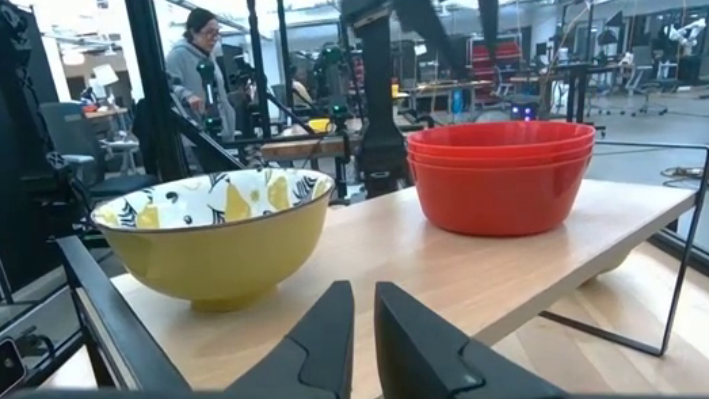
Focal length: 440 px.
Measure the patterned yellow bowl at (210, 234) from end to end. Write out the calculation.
True size ≈ 9.0 cm
Edge pixels: (119, 258), (321, 227)
Size in pixels = √((321 − 119)² + (258 − 227)²) = 204 px
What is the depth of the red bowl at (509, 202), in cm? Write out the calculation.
True size ≈ 9.6 cm
Edge pixels: (420, 198), (575, 196)
Size in pixels = √((575 − 420)² + (198 − 196)²) = 155 px
Distance = focal length × true size ÷ size in pixels = 440 × 9.6 ÷ 155 = 27.3 cm
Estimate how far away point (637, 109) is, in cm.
370.7
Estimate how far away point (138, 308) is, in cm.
23.5
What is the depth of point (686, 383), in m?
0.343
